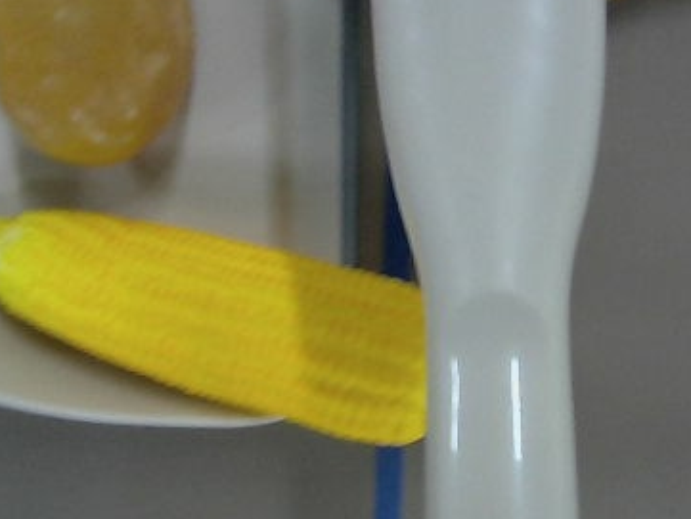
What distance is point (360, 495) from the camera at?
Approximately 32.3 centimetres
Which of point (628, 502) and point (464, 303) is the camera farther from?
Point (628, 502)
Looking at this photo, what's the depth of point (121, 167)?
Approximately 32.1 centimetres
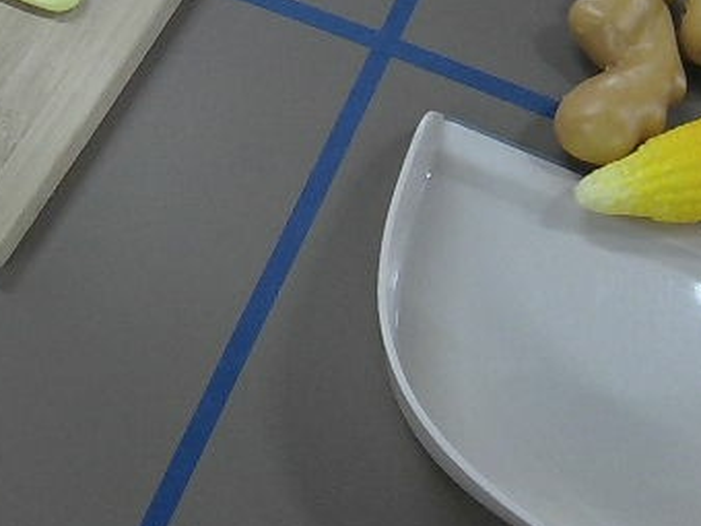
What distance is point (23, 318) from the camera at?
Approximately 39.4 centimetres
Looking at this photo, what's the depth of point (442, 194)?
Approximately 42.7 centimetres
